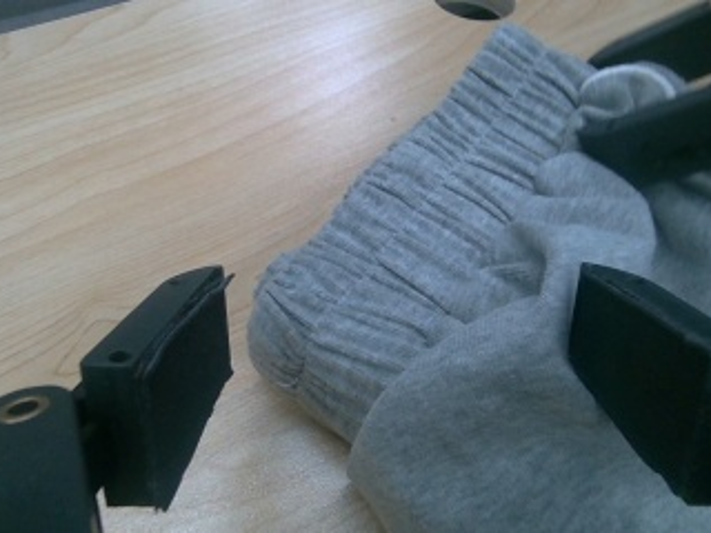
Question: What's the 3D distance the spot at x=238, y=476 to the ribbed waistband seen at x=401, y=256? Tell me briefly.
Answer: approx 3.0 in

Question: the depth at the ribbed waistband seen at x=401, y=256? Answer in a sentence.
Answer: The camera is 5.0 in from the ribbed waistband seen at x=401, y=256.

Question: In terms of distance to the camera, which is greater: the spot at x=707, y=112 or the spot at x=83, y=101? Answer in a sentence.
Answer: That's the spot at x=83, y=101.

